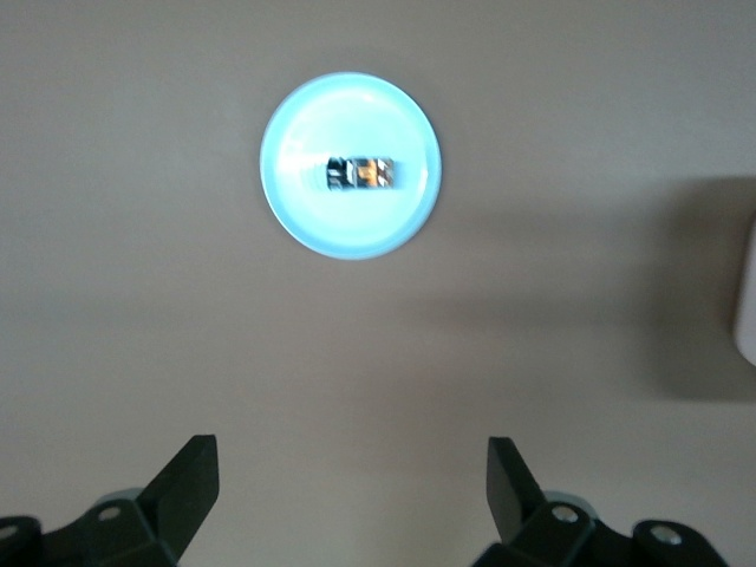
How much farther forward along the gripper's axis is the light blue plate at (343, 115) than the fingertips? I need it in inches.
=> 12.9 inches.
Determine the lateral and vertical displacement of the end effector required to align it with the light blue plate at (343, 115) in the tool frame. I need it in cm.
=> Left 3.0 centimetres, up 21.4 centimetres.
